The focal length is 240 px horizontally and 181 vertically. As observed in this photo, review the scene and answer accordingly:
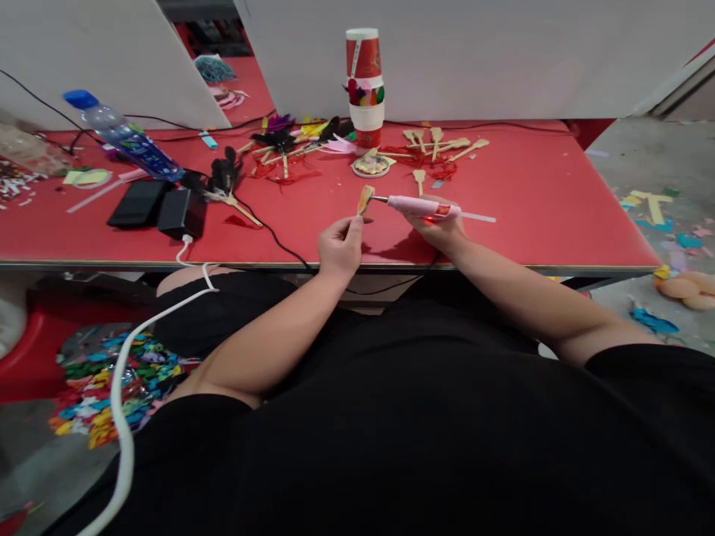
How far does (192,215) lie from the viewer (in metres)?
0.49

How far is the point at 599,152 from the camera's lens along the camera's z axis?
149.9 centimetres

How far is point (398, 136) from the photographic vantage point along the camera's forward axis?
621 mm

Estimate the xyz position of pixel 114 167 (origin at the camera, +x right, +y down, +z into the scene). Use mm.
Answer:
(-624, -344, 662)

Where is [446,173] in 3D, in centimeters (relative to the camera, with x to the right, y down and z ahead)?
(20.4, -28.6, 53.9)

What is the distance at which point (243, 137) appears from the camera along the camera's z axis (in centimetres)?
65.8

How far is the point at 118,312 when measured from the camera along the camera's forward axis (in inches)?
42.66

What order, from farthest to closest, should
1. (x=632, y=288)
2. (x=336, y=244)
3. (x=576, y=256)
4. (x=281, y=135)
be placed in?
(x=632, y=288) → (x=281, y=135) → (x=576, y=256) → (x=336, y=244)

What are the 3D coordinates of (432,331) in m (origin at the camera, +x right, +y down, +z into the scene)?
(0.094, 0.103, 0.296)

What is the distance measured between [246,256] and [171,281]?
123mm

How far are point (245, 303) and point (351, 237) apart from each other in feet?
0.71

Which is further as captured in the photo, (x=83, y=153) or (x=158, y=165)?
(x=83, y=153)

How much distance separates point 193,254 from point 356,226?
0.34 metres

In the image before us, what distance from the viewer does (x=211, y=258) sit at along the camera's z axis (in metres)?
0.47

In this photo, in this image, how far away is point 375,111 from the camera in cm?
50.4

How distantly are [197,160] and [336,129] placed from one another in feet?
1.21

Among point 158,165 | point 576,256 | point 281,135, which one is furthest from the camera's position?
point 281,135

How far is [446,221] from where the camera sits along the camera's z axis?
35.3 cm

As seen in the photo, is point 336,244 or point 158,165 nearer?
point 336,244

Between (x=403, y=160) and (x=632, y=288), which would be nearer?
(x=403, y=160)

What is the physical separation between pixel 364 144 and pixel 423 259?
422 mm

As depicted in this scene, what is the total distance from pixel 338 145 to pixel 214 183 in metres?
0.32

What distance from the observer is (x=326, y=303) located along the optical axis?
36.4cm
